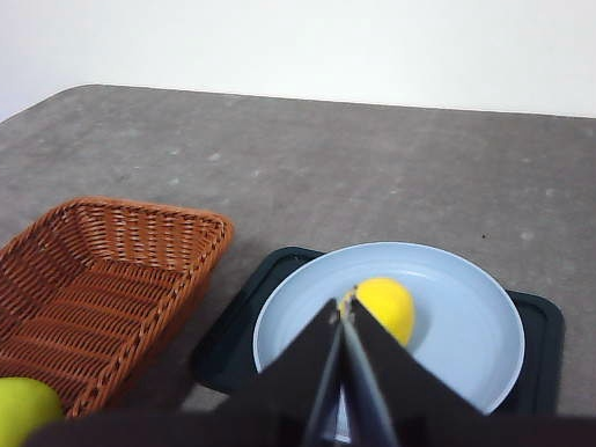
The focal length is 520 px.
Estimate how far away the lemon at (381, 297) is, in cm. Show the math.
Actual size: about 4.8 cm
Endpoints: (362, 282), (413, 324)
Apparent size = sqrt((413 - 362)^2 + (324 - 282)^2) = 66 px
Distance = focal length * actual size / apparent size = 520 * 4.8 / 66 = 37.8 cm
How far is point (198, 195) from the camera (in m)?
0.623
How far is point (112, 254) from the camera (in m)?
0.511
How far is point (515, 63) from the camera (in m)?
0.692
